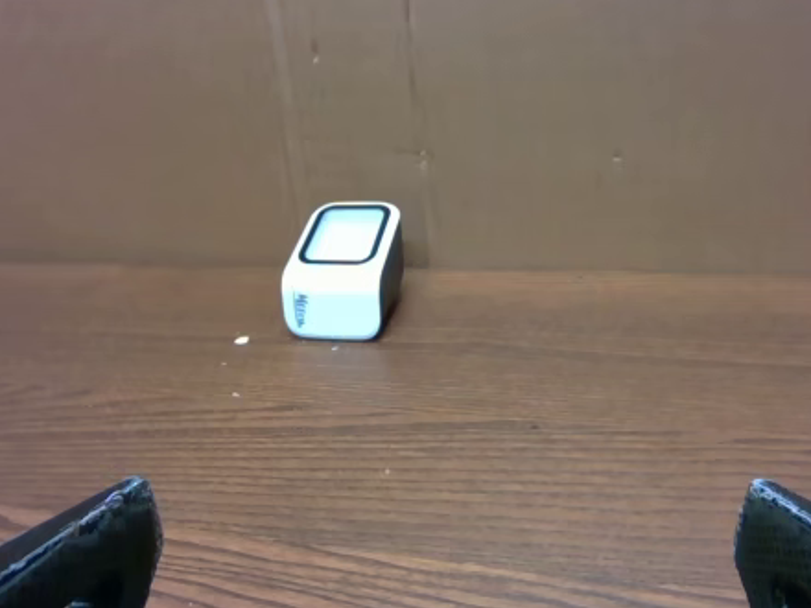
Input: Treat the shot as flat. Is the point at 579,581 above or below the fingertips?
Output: Below.
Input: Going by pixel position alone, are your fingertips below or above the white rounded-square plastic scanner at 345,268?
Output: Below.
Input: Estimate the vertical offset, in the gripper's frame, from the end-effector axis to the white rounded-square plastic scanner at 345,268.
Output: Down by 12.5 cm.
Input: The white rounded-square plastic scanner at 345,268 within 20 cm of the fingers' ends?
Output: No.
